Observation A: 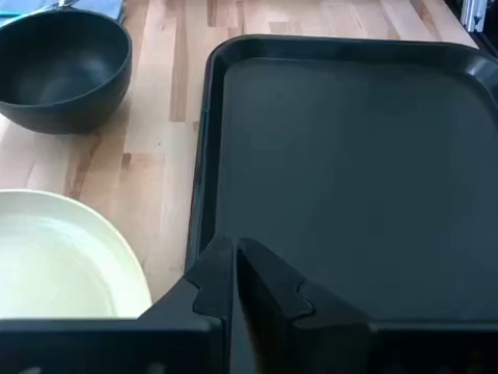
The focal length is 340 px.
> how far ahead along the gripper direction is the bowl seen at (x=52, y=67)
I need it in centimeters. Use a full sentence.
Projected onto the approach axis, the distance from the fingertips to the bowl seen at (x=52, y=67) comes to 32.0 centimetres.
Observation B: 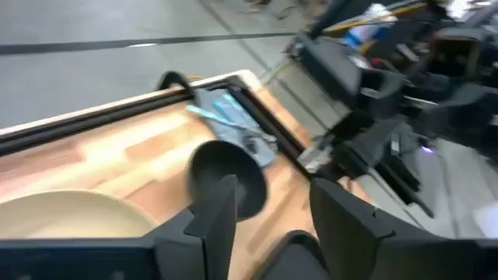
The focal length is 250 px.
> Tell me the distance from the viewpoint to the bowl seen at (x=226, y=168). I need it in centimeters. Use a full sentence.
The distance from the camera to the bowl seen at (x=226, y=168) comes out to 50.3 centimetres.
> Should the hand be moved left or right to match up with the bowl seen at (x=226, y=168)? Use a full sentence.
The side of the gripper that the bowl seen at (x=226, y=168) is on is the left.
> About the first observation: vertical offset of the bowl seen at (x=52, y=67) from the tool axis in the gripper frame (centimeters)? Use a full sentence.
In tool coordinates, the vertical delta from the gripper's pointing axis to the bowl seen at (x=52, y=67) is 5.8 centimetres up.
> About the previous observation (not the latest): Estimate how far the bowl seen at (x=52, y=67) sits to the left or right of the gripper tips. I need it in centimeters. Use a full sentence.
Measured left/right from the fingertips, the bowl seen at (x=52, y=67) sits 18.9 centimetres left.
